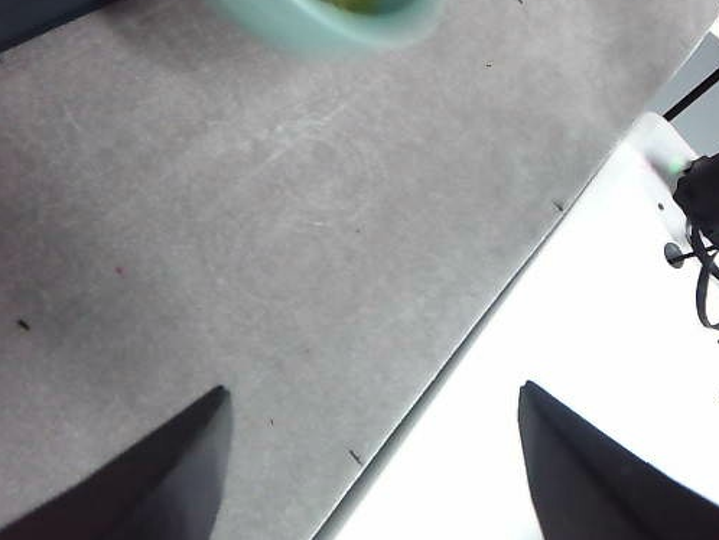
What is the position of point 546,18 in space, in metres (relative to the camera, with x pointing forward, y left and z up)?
(0.482, -0.140, 0.189)

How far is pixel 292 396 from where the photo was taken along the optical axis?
31.7 centimetres

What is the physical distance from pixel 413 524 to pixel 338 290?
121 mm

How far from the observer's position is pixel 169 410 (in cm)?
29.0

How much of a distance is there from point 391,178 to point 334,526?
0.19 meters

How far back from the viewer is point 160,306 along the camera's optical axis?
0.984 feet

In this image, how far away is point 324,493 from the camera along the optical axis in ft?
1.02

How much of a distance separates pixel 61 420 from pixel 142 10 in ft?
0.67

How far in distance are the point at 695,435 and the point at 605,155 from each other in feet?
0.66

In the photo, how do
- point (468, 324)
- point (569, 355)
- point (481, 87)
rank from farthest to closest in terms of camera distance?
1. point (481, 87)
2. point (569, 355)
3. point (468, 324)

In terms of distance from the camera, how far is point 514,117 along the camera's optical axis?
43.7 cm

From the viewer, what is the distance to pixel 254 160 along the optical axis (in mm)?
341

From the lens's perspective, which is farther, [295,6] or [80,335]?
[80,335]

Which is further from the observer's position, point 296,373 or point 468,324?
point 468,324

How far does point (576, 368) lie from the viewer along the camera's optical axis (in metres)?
0.40

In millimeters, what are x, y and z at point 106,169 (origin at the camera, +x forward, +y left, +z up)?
(305, 117, 46)

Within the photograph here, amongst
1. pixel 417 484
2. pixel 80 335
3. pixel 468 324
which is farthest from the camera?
pixel 468 324

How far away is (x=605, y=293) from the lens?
1.410 ft

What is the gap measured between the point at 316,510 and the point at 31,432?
12.6 cm

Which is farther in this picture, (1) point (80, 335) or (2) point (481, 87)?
(2) point (481, 87)

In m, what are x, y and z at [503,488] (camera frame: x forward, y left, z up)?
(0.355, -0.077, -0.117)

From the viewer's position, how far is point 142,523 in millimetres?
87

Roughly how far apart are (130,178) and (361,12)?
13.1cm
